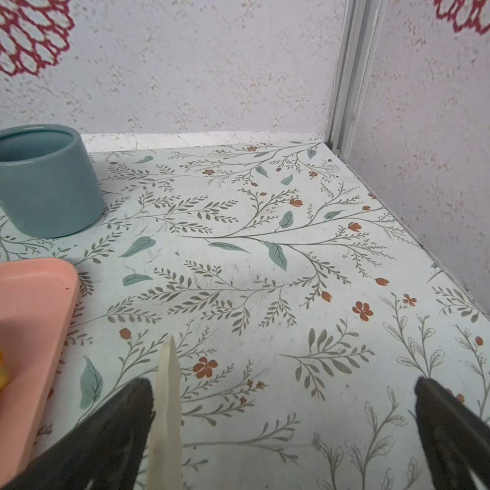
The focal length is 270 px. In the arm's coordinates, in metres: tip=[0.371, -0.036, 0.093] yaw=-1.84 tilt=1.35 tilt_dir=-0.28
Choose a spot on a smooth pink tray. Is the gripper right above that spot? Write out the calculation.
Smooth pink tray: at (8, 300)
Spot straight below the gripper: (274, 467)
Gap right in the picture: about -0.198 m
Gap up in the picture: about 0.089 m
Picture right, in the arm's axes = (cos(yaw), sin(yaw)) = (cos(-1.84), sin(-1.84)) = (-0.266, -0.964)
Picture up, in the arm's axes = (-sin(yaw), cos(yaw)) = (0.964, -0.266)
Move = gap right * picture right + gap up * picture up = -0.198 * (-0.266, -0.964) + 0.089 * (0.964, -0.266) = (0.138, 0.167) m
Target = tip + move = (0.371, -0.036) + (0.138, 0.167) = (0.509, 0.131) m
Distance to move = sqrt(0.138^2 + 0.167^2) = 0.217 m
Lined up (within 0.02 m)? 0.217 >= 0.02, so no
